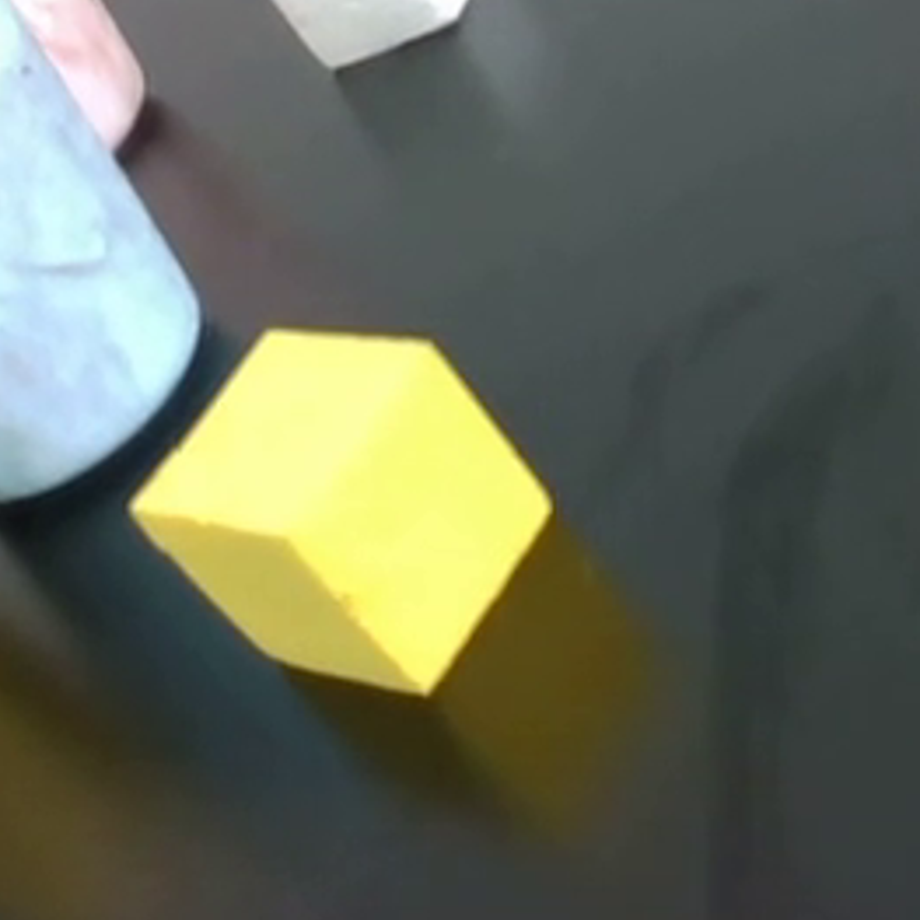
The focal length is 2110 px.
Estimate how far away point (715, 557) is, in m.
0.257
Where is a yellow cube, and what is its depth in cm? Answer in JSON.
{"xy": [348, 501], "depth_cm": 25.2}
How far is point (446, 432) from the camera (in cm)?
26.3
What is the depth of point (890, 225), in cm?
28.4
